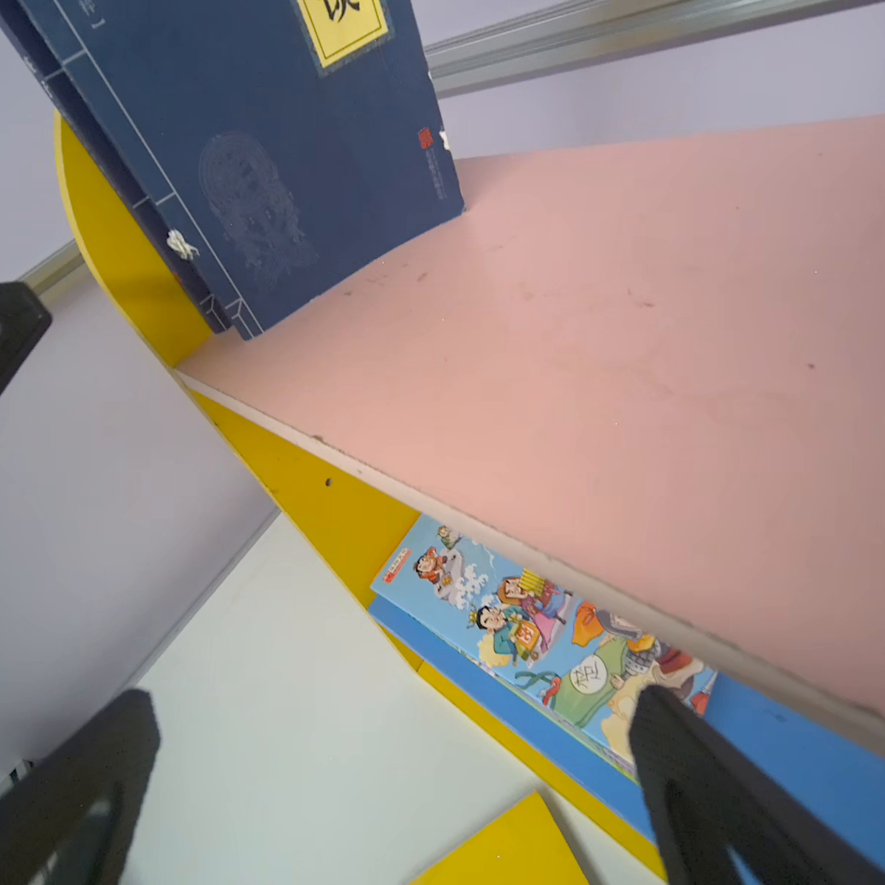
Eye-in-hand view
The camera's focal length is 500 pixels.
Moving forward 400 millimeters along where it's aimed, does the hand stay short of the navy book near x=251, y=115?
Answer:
No
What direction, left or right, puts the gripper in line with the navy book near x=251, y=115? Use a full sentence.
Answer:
In this image, the navy book near x=251, y=115 sits on the gripper's left.
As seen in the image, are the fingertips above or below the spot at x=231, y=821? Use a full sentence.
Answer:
The fingertips appear above the spot at x=231, y=821 in the image.
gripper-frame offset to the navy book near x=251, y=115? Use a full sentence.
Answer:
The TCP reaches the navy book near x=251, y=115 after a tool-frame translation of 58 millimeters left, 107 millimeters up and 179 millimeters forward.
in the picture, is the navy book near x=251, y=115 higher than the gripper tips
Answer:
Yes.
